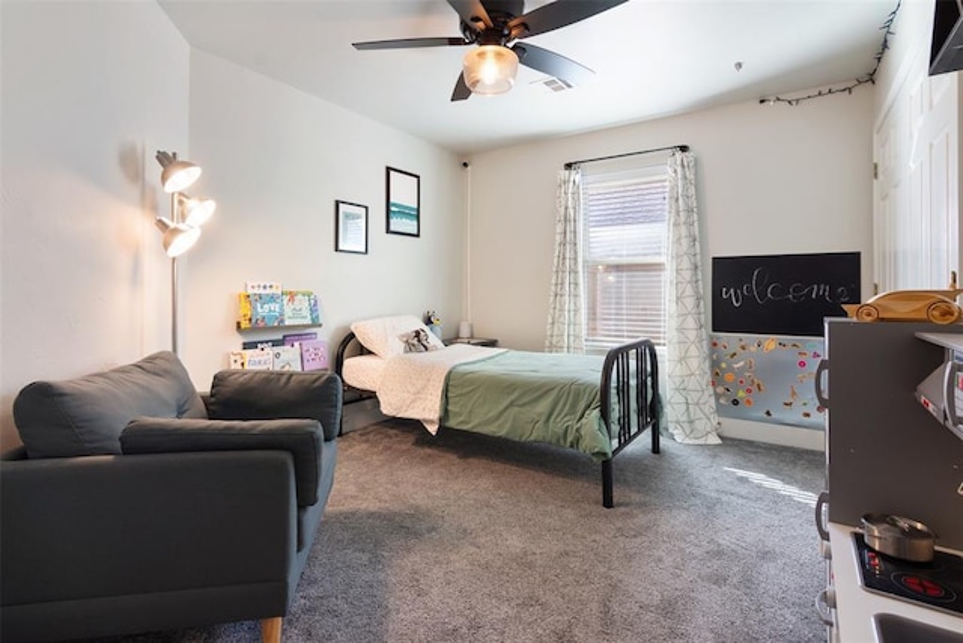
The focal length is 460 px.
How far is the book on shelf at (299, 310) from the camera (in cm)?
340.6
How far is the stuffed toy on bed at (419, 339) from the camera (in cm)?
378.7
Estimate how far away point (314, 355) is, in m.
3.490
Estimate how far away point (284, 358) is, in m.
3.299
